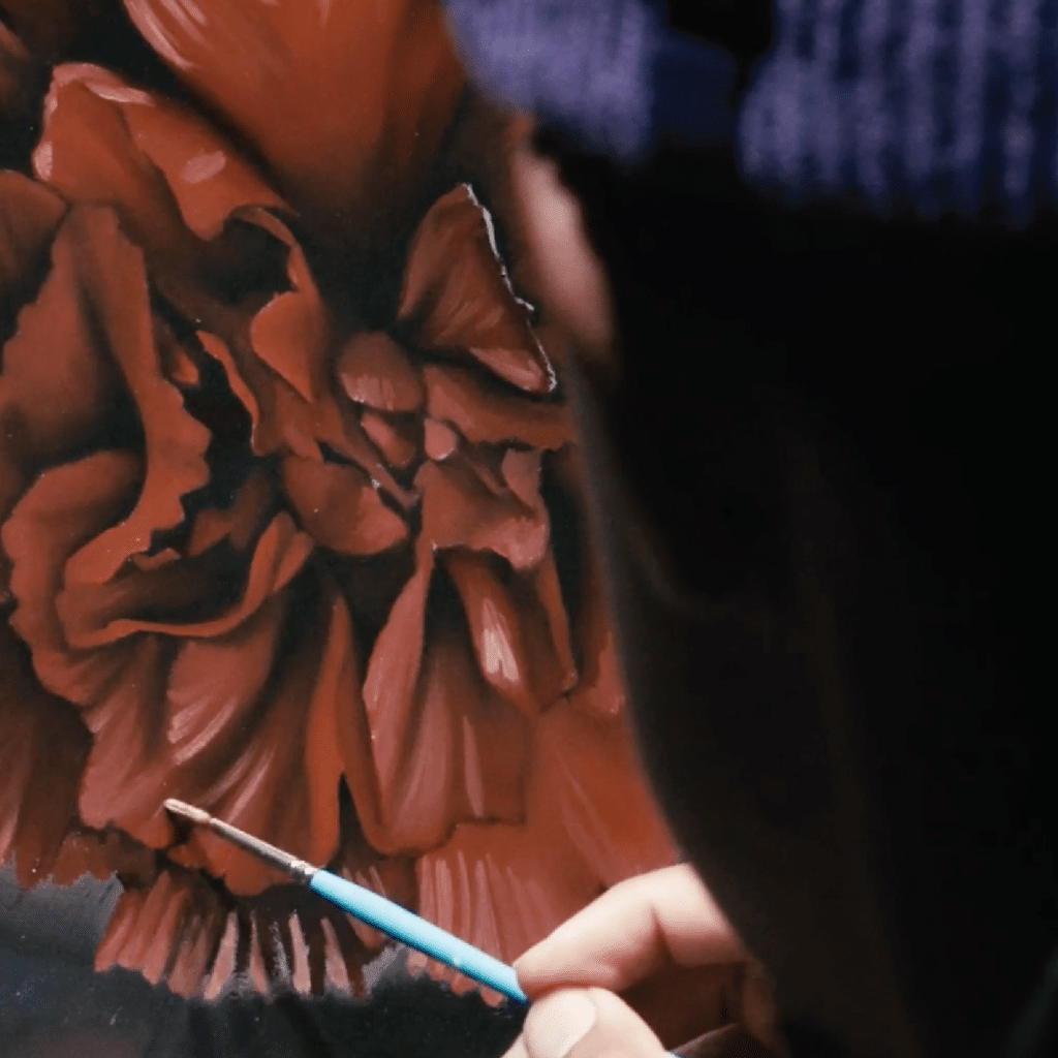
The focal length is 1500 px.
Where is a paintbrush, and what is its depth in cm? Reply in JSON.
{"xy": [368, 906], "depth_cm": 33.0}
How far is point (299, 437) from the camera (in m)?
0.334
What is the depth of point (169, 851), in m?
0.342
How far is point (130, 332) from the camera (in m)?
0.338
